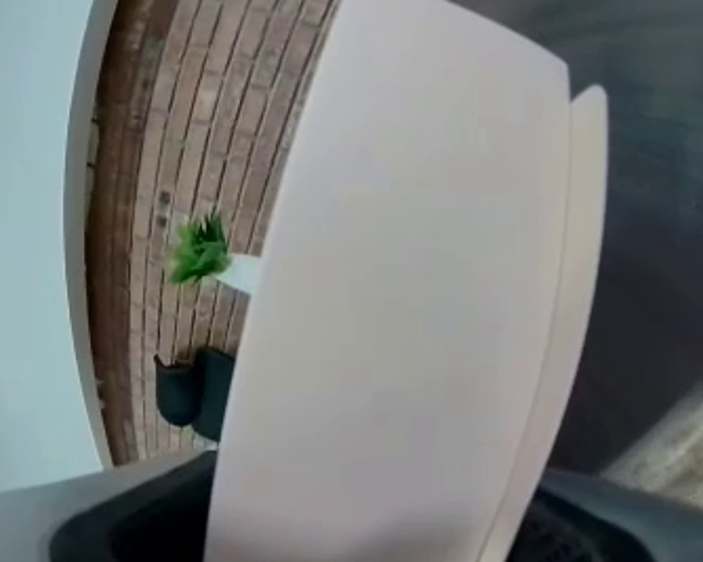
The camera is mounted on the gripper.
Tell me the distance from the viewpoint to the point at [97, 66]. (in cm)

Approximately 56.4cm.

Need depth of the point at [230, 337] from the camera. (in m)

Somewhere near 1.035m.

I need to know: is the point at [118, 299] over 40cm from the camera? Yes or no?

Yes

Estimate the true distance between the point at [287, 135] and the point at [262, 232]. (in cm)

roughly 27.3cm

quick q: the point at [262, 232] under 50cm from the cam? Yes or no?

No

